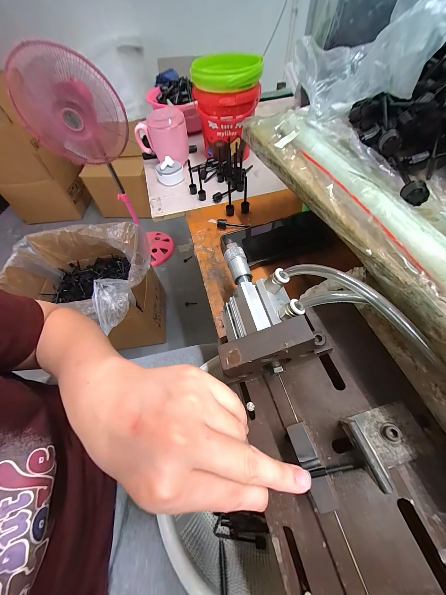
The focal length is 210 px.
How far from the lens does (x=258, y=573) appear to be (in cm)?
32.3

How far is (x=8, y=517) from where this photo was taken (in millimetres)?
163

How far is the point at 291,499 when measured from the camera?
167 millimetres

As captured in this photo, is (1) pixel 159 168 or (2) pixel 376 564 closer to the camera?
(2) pixel 376 564

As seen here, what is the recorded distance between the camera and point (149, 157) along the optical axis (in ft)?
1.67

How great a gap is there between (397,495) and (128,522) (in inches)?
13.99

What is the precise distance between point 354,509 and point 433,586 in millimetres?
45

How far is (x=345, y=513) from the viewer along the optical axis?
0.15 meters

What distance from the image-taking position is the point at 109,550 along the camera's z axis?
0.26 metres

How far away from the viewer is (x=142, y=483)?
9.8 centimetres

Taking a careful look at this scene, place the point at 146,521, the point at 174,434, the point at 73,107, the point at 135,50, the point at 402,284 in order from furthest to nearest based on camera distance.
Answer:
the point at 135,50 → the point at 73,107 → the point at 146,521 → the point at 402,284 → the point at 174,434

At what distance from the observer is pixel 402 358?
19.2cm

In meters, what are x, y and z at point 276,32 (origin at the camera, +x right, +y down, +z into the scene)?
(0.253, -1.266, 1.014)

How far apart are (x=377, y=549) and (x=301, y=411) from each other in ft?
0.29

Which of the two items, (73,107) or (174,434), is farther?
(73,107)

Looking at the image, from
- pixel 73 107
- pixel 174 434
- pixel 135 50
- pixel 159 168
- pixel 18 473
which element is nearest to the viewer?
pixel 174 434

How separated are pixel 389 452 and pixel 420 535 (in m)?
0.04

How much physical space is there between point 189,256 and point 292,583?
1250 millimetres

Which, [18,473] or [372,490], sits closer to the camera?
[372,490]

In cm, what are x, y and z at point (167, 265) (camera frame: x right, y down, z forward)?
(-32.9, -19.0, 126.2)

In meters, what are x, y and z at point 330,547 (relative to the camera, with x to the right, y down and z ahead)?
(0.075, 0.174, 0.148)

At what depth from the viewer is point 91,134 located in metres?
0.77

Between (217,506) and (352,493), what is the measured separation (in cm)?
11.3
